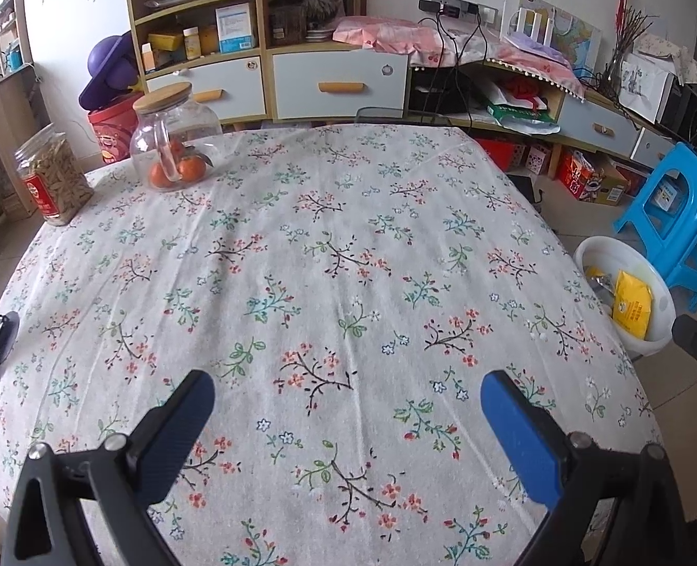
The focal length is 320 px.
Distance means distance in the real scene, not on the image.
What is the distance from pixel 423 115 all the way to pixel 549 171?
0.610 m

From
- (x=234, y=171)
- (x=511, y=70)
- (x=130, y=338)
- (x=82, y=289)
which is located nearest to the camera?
(x=130, y=338)

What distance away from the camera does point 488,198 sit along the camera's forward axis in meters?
0.364

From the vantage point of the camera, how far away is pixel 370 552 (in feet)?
0.448

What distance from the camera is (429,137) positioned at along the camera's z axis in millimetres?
468

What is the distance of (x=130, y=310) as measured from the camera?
0.243m

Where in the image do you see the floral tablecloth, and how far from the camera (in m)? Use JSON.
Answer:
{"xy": [306, 270], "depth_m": 0.284}

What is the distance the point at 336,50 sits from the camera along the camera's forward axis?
67.3 cm

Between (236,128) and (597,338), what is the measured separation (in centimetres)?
100.6

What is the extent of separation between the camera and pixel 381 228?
32.1cm

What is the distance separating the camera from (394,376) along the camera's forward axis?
0.716 feet

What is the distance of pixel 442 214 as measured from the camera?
0.340 metres

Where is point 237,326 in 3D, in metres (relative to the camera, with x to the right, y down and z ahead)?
(-0.089, 0.034, 0.243)

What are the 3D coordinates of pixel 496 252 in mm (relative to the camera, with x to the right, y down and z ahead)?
(153, -31, 303)

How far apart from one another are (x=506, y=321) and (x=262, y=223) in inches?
10.09

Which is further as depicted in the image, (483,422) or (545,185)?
(545,185)

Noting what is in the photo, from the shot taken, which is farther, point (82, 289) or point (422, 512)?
point (82, 289)
